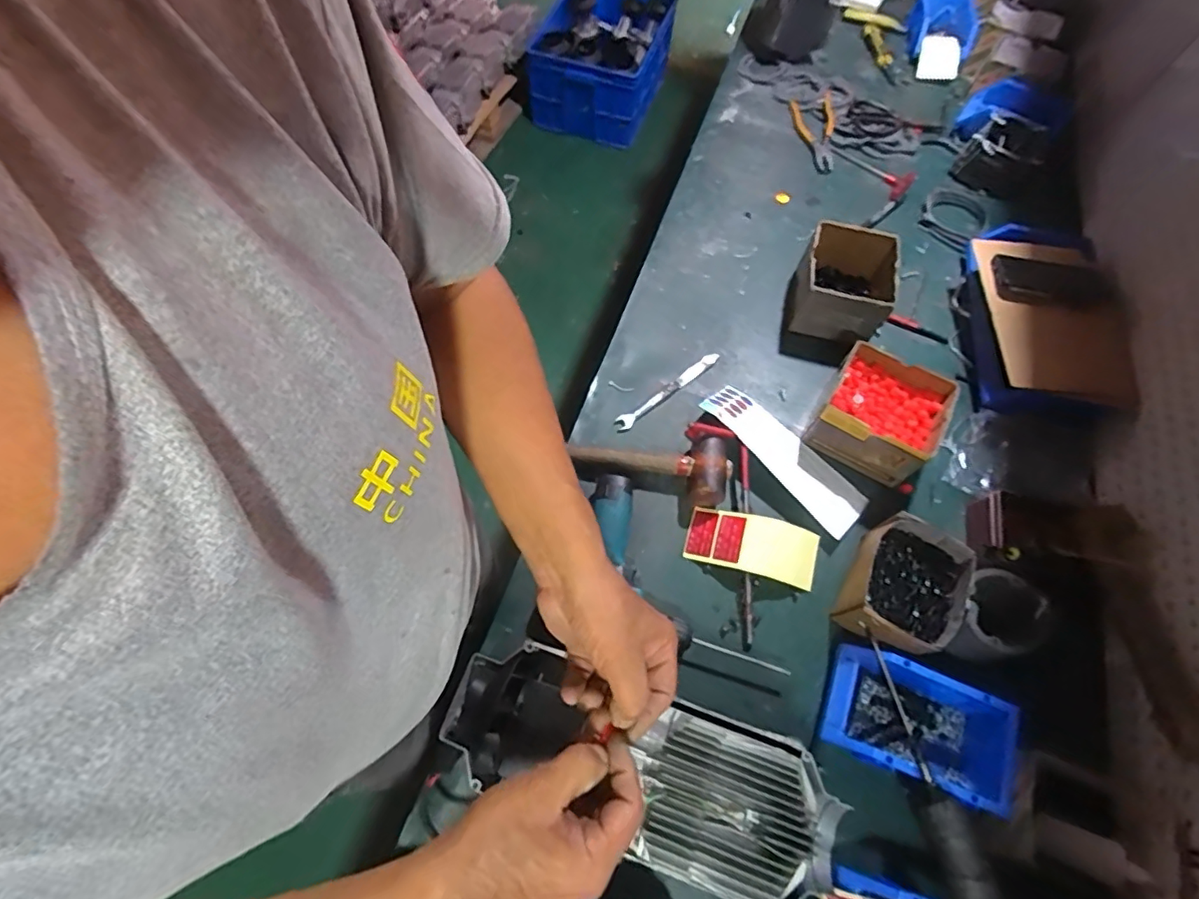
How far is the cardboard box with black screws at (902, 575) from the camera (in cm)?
69.0
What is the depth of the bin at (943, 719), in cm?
63.2
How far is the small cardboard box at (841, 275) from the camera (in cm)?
89.0
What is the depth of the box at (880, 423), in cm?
79.1
